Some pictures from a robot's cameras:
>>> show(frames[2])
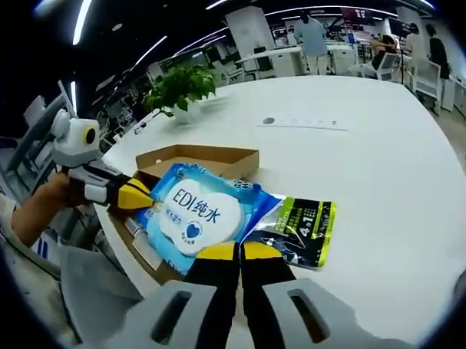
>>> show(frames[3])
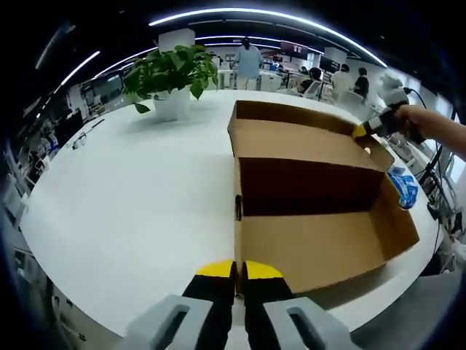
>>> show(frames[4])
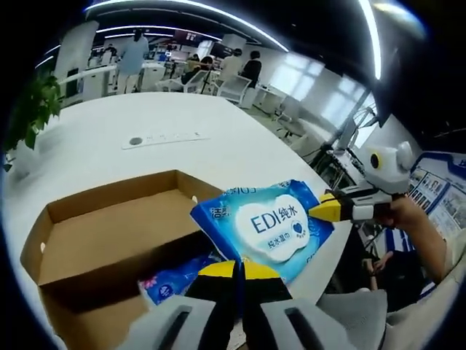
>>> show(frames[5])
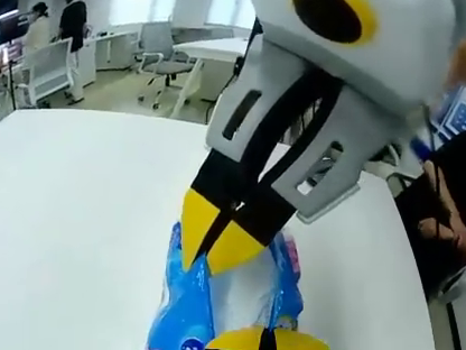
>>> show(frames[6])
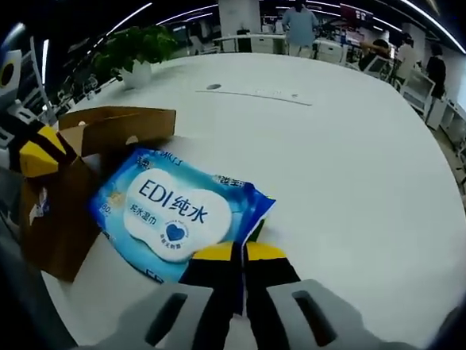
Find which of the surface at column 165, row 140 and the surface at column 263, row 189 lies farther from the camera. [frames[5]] The surface at column 165, row 140.
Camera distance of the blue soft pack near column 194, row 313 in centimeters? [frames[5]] Roughly 10.1 cm.
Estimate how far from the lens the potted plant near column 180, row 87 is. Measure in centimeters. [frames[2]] Roughly 61.2 cm.
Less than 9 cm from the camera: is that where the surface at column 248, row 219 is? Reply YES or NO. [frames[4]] NO.
